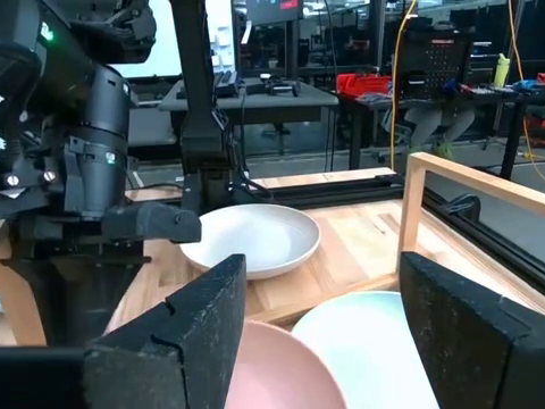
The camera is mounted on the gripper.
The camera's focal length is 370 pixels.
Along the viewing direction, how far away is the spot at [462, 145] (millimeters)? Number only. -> 3604
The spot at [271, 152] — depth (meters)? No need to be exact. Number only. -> 3.56
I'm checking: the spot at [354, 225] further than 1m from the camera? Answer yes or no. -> No.
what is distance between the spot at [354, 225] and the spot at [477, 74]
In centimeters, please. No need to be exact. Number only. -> 236
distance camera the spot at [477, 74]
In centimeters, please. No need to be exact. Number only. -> 240
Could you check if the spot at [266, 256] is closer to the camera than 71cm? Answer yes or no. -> Yes.
